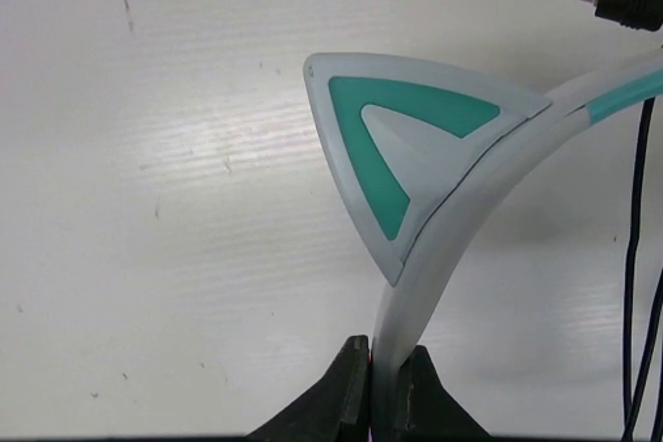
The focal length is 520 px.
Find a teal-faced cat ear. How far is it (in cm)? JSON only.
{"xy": [405, 125], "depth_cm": 10.9}
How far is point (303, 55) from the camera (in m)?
0.266
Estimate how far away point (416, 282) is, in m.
0.117
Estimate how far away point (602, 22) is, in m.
0.263
